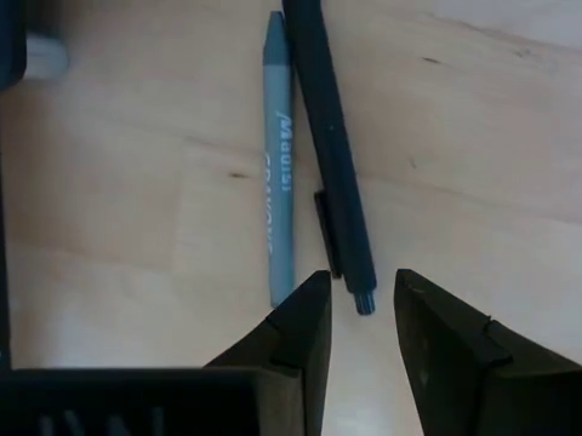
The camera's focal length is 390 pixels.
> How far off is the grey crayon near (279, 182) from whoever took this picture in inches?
4.7 in.
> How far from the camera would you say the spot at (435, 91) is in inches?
4.3 in.
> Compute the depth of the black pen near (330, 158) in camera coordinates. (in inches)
4.5 in.
